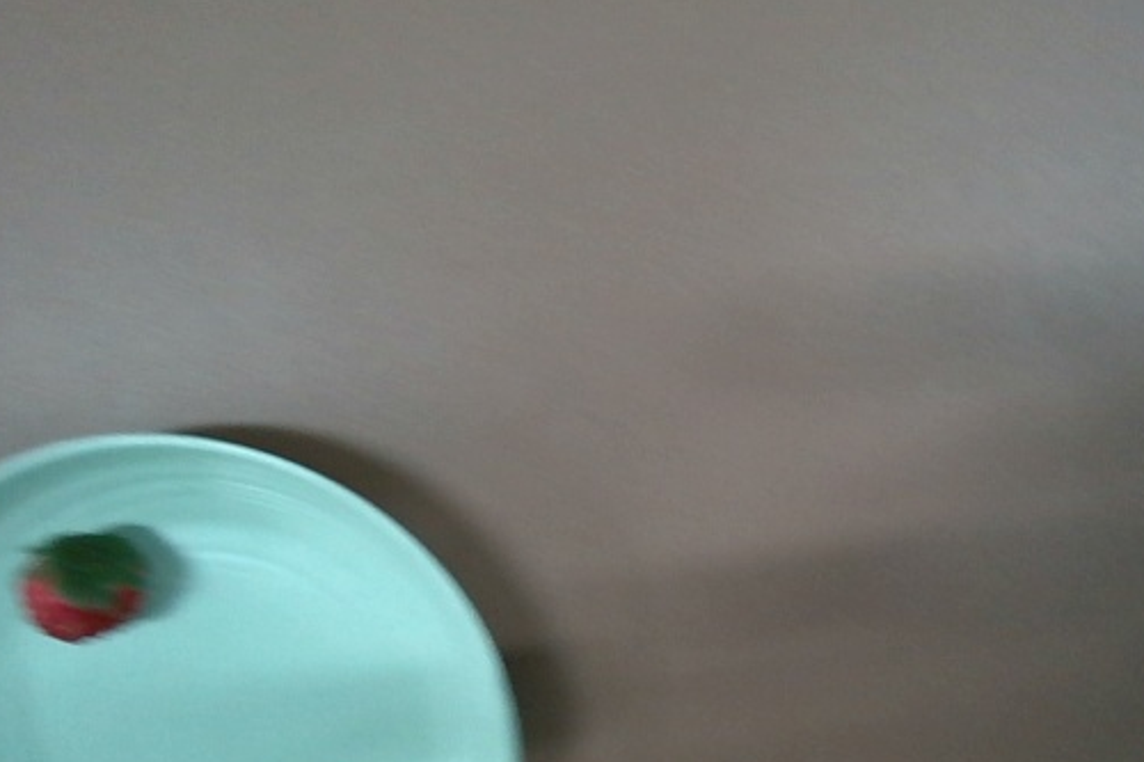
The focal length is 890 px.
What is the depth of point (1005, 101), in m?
0.263
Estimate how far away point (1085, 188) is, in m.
0.269
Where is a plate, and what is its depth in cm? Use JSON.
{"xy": [323, 705], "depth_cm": 28.5}
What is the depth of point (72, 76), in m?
0.251
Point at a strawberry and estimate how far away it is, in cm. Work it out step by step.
Pixel: (83, 586)
Opposite edges: (65, 535), (104, 633)
Size in pixels = √((104 - 65)² + (633 - 535)²) = 105 px
True size ≈ 3.1 cm
Depth = focal length × true size / size in pixels = 890 × 3.1 / 105 = 26.3 cm
